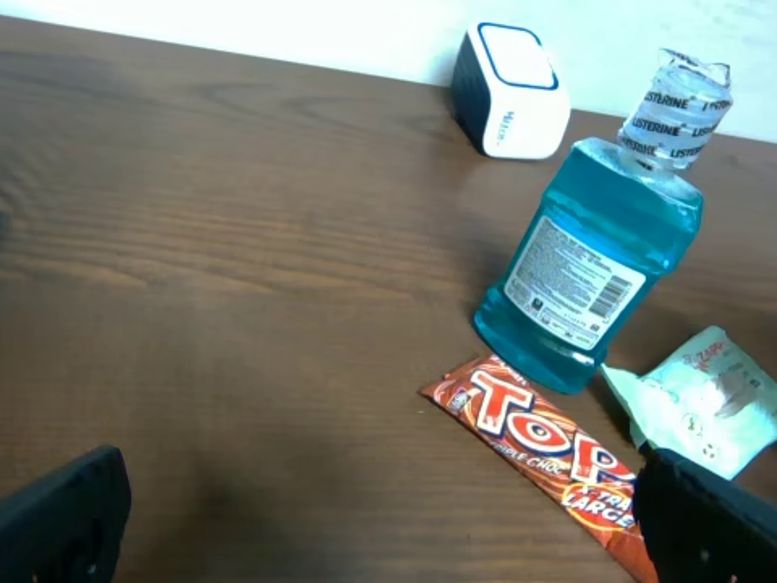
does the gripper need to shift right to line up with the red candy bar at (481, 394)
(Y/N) Y.
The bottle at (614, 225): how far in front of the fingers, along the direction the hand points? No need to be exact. 16 cm.
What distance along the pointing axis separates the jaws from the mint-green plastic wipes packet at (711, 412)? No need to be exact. 16 cm.
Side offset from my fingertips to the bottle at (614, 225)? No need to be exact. 11 cm right.
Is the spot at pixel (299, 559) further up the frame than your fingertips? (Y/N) N.
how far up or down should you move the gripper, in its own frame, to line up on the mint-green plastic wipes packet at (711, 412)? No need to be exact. 11 cm down.
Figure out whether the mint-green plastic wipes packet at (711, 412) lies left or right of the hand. Right.
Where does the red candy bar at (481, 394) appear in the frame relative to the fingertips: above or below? Above.
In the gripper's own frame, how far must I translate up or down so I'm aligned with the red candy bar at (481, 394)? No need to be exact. 10 cm down.
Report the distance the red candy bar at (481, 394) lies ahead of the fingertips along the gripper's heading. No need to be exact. 15 cm.
